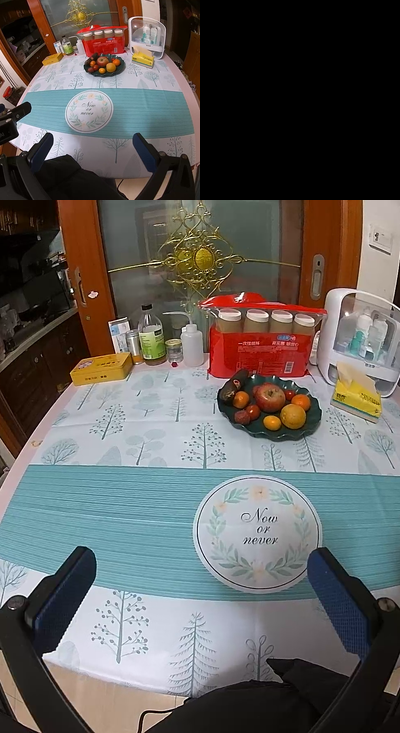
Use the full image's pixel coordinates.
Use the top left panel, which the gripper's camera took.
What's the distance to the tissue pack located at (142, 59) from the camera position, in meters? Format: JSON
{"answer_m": 0.481}
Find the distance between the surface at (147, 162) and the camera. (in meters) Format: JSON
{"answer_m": 0.071}
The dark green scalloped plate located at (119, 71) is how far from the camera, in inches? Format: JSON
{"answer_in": 19.7}
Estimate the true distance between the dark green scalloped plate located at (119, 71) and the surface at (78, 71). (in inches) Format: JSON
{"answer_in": 9.8}
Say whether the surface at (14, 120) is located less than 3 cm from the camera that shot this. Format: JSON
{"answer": false}
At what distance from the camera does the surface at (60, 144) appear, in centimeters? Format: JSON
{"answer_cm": 30.1}
